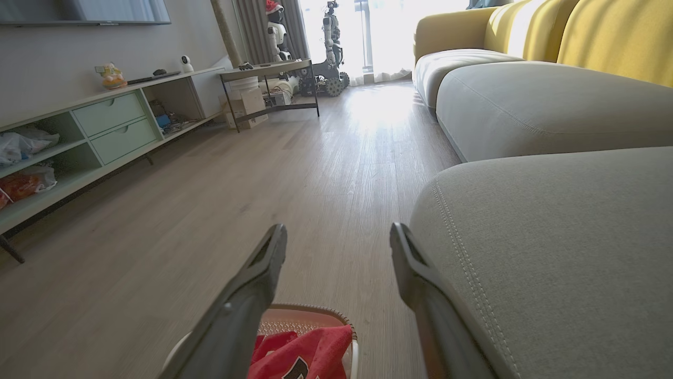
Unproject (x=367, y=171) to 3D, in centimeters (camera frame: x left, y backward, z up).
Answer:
(-16.0, -129.9, 8.6)

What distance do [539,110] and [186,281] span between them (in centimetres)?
111.2

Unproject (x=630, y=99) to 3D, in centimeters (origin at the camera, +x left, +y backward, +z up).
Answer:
(-73.3, -61.6, 22.3)

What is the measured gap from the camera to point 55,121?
1273 mm

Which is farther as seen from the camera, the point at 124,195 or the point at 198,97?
the point at 198,97

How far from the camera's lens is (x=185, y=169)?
1704mm

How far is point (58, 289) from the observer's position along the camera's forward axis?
2.841ft

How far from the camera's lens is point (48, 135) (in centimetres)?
123.3

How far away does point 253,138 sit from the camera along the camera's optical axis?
6.900ft

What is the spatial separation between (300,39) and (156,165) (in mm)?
2523

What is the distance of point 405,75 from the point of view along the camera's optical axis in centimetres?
359.3

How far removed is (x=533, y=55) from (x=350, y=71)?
2577 millimetres

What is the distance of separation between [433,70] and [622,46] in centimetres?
94.6

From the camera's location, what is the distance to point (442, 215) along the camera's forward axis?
397 millimetres

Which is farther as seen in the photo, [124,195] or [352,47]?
[352,47]

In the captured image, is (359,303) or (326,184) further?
(326,184)

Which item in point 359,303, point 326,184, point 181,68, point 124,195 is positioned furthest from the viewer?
point 181,68

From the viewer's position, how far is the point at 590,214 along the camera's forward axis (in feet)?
0.956

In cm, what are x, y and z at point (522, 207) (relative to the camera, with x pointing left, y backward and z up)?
(-24.0, -33.2, -2.3)

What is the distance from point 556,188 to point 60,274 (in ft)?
4.880

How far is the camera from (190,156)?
1931 millimetres

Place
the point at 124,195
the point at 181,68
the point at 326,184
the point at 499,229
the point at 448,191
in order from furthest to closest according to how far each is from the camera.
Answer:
the point at 181,68 → the point at 124,195 → the point at 326,184 → the point at 448,191 → the point at 499,229

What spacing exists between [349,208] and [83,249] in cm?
112.2
